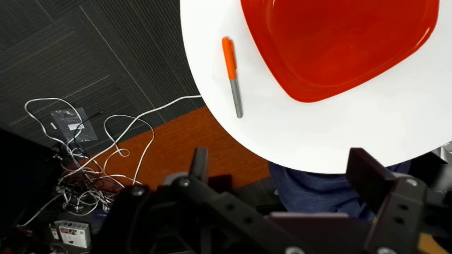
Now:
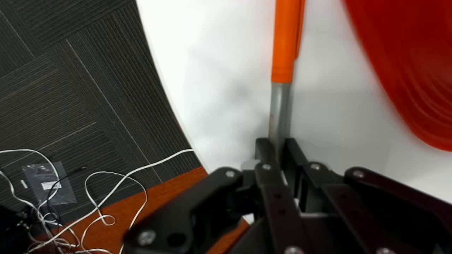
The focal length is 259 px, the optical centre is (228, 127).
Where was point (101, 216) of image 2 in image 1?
[118, 149]
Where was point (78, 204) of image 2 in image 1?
[99, 141]
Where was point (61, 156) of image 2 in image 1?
[82, 103]
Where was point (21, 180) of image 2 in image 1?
[50, 122]
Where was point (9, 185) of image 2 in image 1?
[41, 127]
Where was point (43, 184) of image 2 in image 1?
[69, 125]
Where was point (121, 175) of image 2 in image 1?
[132, 118]
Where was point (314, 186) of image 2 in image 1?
on the gripper
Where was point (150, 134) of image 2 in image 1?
[154, 84]
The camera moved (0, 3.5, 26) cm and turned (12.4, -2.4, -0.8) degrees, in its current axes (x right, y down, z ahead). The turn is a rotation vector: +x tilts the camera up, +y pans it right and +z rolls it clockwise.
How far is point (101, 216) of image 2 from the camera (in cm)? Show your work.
Match in image 1: (118, 149)
Lens distortion: small
Corrected for the turn = (118, 149) rotated by (-12.4, 2.4, 0.8) degrees = (126, 205)
Shift in x = 126 - 101 = 25 px
Pixels from centre = 126 - 228 = -102 px
Depth = (focal length × move right - pixels from centre × move ahead) / shift = (259 × 0 - (-102) × 26) / 25 = (0 - (-2652)) / 25 = 2652 / 25 = 106.1 cm
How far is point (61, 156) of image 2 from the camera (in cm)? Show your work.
Match in image 1: (82, 103)
Lens distortion: small
Corrected for the turn = (82, 103) rotated by (-12.4, 2.4, 0.8) degrees = (96, 157)
Shift in x = 96 - 61 = 35 px
Pixels from centre = 96 - 228 = -132 px
Depth = (focal length × move right - pixels from centre × move ahead) / shift = (259 × 0 - (-132) × 26) / 35 = (0 - (-3432)) / 35 = 3432 / 35 = 98.1 cm
